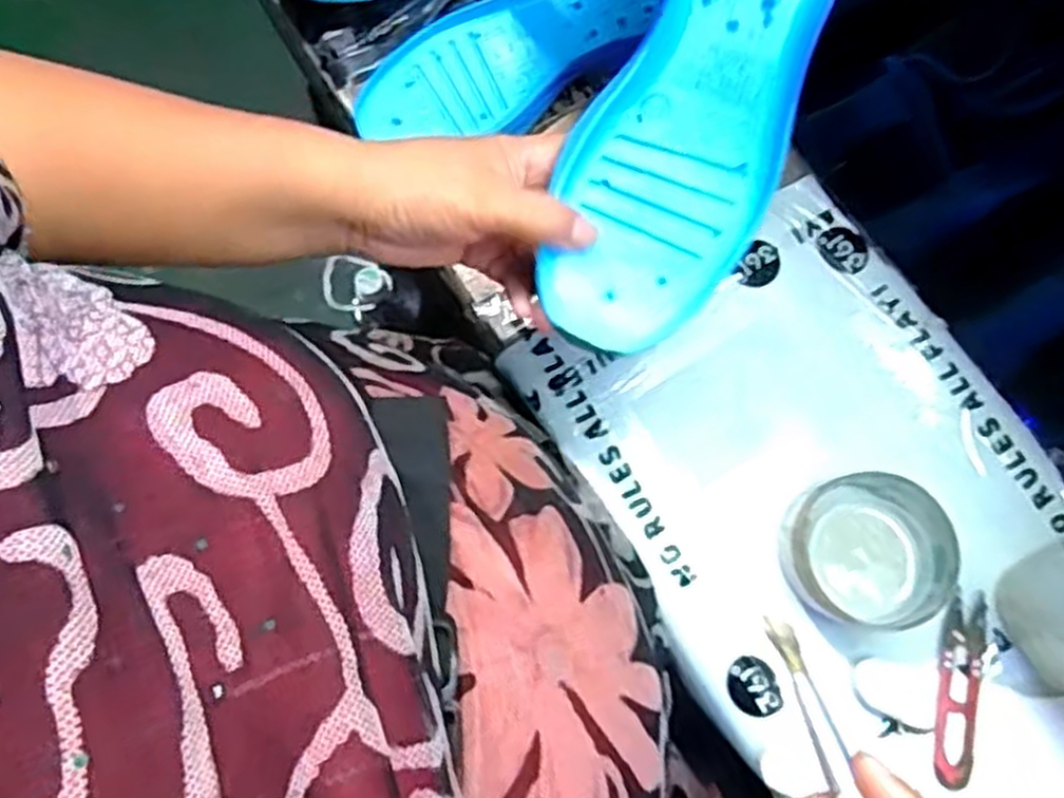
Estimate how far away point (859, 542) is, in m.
0.444
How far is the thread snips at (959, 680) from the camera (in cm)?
46.4
